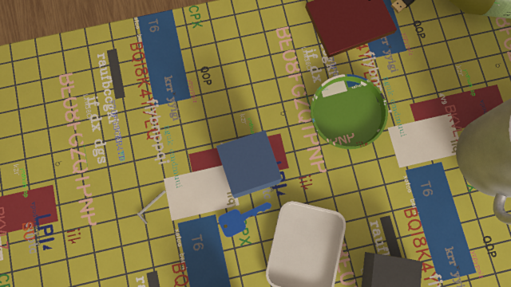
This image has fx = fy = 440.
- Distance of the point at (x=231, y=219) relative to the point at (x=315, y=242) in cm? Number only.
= 9
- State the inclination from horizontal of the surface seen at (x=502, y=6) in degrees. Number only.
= 70
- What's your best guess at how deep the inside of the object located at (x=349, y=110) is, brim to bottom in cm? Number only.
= 1
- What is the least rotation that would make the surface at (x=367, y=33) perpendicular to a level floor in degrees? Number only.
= 90
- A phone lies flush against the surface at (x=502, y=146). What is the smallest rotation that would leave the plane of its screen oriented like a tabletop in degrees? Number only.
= 89
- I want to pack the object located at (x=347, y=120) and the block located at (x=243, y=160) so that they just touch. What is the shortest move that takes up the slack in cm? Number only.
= 5
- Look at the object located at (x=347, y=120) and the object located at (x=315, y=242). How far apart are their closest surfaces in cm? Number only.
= 7
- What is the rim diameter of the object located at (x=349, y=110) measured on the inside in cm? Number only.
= 8
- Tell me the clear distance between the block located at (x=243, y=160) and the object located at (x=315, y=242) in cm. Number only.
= 2
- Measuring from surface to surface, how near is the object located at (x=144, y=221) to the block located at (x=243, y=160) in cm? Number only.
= 7
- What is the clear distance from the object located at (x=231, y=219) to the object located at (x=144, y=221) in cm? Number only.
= 6
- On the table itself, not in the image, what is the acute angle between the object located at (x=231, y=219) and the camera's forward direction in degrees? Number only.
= 64
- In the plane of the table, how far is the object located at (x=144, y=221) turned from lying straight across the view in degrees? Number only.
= 43
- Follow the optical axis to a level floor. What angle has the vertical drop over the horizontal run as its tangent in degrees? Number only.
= 79
